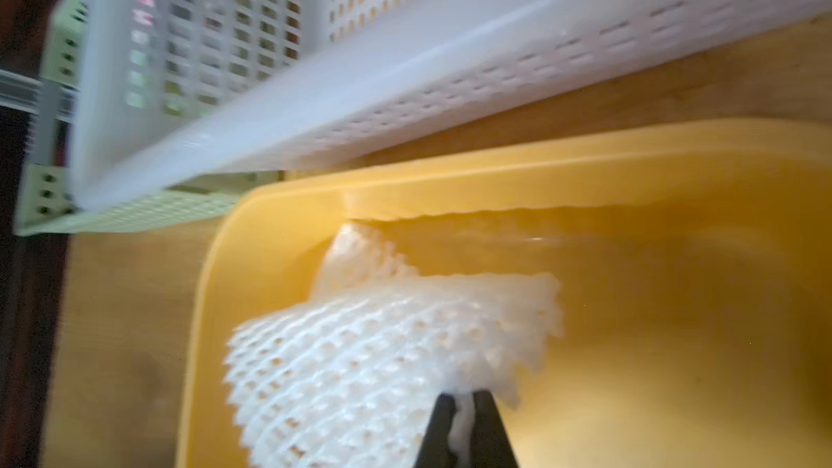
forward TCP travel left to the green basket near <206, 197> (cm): 13.1
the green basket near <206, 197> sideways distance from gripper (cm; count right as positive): -15.4
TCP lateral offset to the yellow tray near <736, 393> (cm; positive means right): +8.4
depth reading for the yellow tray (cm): 10.5
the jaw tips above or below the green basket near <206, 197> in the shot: below
